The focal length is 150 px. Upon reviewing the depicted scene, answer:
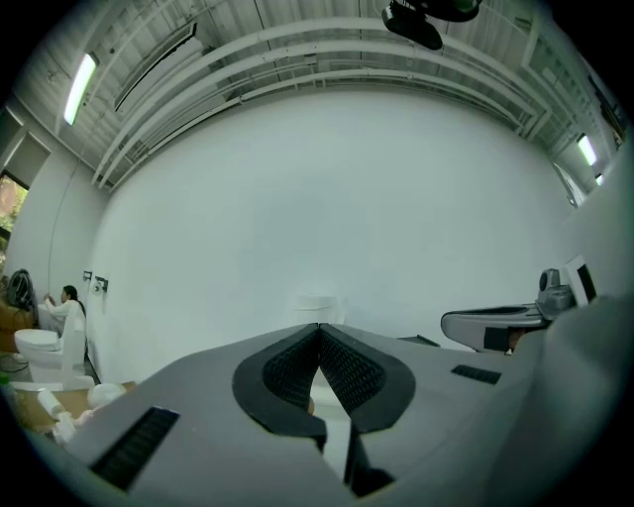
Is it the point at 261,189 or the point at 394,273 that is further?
the point at 261,189

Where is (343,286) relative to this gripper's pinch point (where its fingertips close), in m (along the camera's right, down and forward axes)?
(0.055, 0.034, 0.260)

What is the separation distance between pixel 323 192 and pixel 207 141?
108.4cm

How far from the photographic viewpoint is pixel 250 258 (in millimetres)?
431

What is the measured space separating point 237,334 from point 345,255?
375 millimetres

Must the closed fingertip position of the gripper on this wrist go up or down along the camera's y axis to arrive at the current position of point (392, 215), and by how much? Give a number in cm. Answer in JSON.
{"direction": "up", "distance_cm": 16.5}

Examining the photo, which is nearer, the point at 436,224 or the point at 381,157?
the point at 436,224

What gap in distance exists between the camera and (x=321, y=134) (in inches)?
23.80

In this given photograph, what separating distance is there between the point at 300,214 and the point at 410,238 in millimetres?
337

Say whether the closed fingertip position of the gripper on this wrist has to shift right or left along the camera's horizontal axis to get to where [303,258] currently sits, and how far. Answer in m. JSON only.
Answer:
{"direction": "left", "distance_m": 0.048}

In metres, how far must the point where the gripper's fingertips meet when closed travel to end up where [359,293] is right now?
0.27

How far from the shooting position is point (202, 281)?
43.0 centimetres

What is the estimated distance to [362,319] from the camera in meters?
0.34

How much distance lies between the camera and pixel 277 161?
22.27 inches

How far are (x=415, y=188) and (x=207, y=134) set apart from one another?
58.76 inches

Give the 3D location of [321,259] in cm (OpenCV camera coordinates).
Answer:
(0.9, 2.1, 40.1)

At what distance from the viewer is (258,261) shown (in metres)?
0.42

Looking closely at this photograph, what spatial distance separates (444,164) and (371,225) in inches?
19.33

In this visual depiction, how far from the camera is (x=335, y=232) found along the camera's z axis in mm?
423

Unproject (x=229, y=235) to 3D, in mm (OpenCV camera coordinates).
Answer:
(-307, -59, 472)

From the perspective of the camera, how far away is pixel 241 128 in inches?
30.07

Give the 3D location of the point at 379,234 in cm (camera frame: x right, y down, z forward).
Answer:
(17.5, -5.1, 40.4)

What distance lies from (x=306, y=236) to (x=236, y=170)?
502 millimetres

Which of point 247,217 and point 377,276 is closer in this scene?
point 377,276

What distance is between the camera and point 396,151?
0.52m
